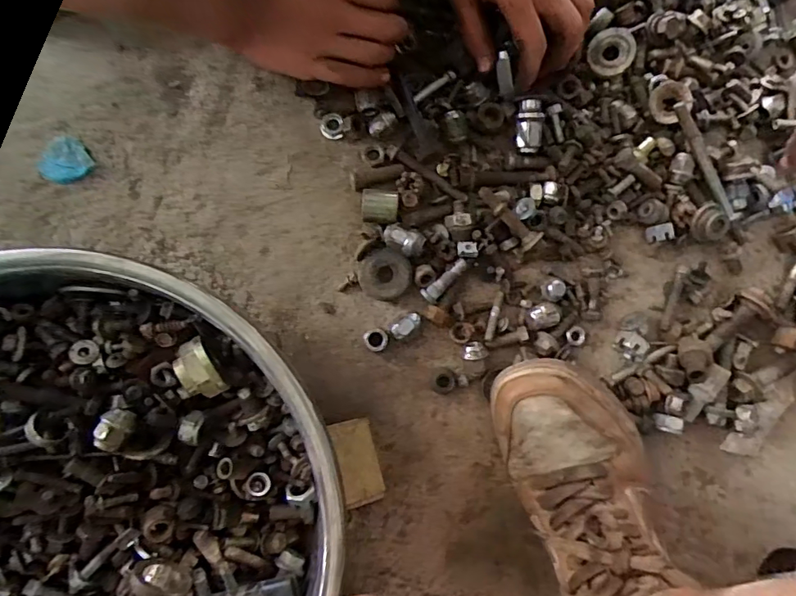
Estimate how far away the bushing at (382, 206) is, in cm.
41.7
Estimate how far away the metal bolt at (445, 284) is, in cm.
42.6
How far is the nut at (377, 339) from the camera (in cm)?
42.6
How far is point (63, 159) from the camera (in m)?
0.401
